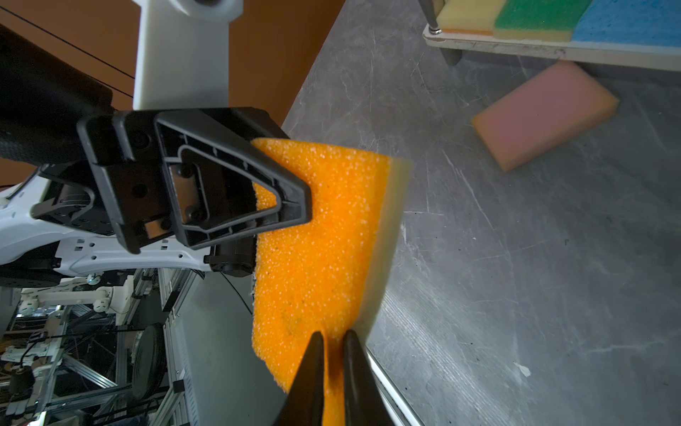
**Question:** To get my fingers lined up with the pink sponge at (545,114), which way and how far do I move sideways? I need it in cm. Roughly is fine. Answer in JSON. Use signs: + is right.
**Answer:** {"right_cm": 23}

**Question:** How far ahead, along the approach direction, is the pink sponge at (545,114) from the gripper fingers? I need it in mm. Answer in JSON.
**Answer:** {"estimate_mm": 199}

